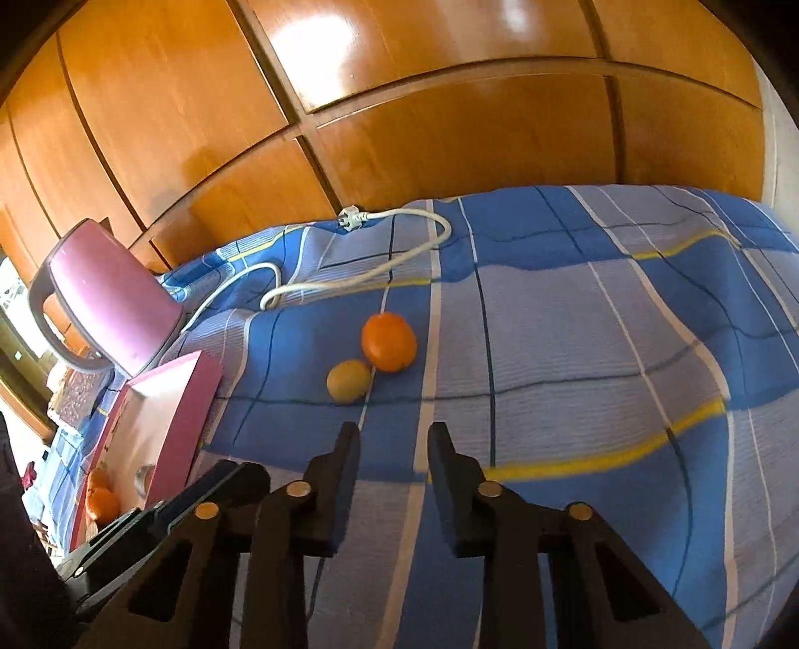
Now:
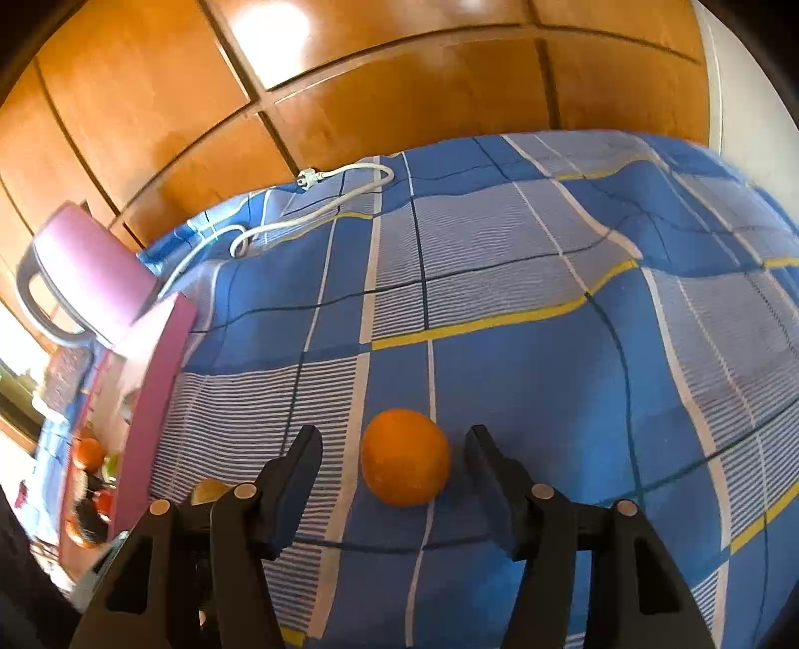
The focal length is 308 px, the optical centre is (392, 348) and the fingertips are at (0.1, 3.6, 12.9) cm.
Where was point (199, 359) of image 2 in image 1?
[223, 435]
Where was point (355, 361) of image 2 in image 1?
[407, 494]
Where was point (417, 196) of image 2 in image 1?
[481, 264]
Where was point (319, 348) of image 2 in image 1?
[365, 465]
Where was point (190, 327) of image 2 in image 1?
[214, 391]
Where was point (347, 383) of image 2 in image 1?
[395, 521]
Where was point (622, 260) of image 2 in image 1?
[711, 398]
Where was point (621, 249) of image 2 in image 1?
[709, 375]
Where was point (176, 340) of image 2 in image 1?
[197, 408]
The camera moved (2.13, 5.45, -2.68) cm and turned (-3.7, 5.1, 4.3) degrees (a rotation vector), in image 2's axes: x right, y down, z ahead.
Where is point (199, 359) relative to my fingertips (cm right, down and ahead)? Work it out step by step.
In image 1: (223, 435)
Lens distortion: too large to triangulate
Depth ~ 22.6 cm
Right of the camera ~ -16.6 cm
Down from the camera ~ 0.9 cm
From the fingertips = (right, down, depth) - fingertips = (-16.6, 0.9, 22.6) - (0.1, 3.6, 12.9) = (-16.7, -2.7, 9.7) cm
Between the fingers? no
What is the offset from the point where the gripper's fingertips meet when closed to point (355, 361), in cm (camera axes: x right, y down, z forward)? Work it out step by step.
In image 1: (407, 494)
Lens distortion: too large to triangulate
Depth ~ 17.2 cm
Right of the camera = (x - centre x) * depth / focal length = (355 - 392) * 17.2 / 308 = -2.1 cm
Down from the camera = (y - centre y) * depth / focal length = (361 - 348) * 17.2 / 308 = 0.7 cm
From the fingertips = (right, down, depth) - fingertips = (-2.1, 0.7, 17.2) - (0.1, 3.6, 12.9) = (-2.2, -2.9, 4.3) cm
Between the fingers? no
